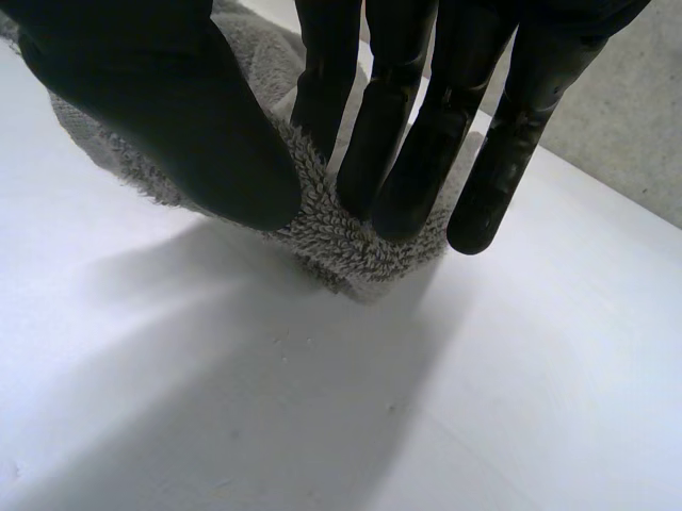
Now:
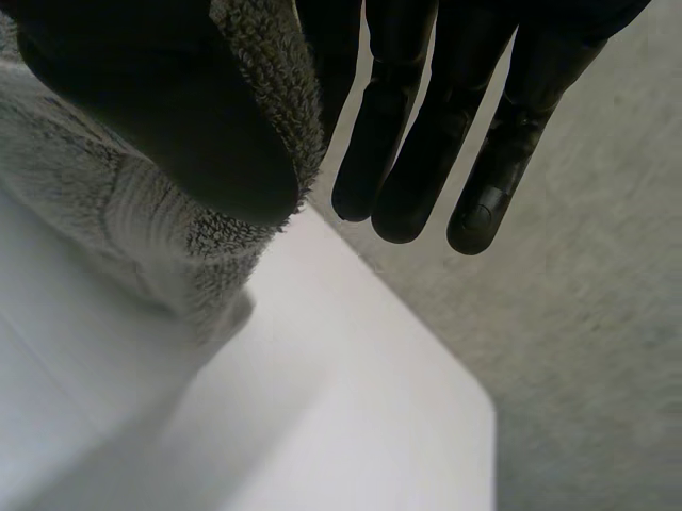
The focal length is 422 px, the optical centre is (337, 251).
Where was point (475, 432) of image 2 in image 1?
out of view
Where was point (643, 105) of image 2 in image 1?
out of view
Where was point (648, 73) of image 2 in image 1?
out of view
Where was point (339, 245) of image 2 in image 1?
[541, 151]
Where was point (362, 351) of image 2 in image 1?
[646, 263]
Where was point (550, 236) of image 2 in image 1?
out of view
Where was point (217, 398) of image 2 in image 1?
[516, 325]
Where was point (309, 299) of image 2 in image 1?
[549, 205]
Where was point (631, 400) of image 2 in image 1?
out of view
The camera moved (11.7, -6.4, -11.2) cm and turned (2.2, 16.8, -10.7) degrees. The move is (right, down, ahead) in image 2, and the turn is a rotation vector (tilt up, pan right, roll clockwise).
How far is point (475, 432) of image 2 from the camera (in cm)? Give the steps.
Match in image 1: out of view, so can't triangulate
Estimated depth ≈ 61.4 cm
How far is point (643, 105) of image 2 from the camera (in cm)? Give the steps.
Match in image 1: out of view, so can't triangulate
Estimated depth ≈ 57.1 cm
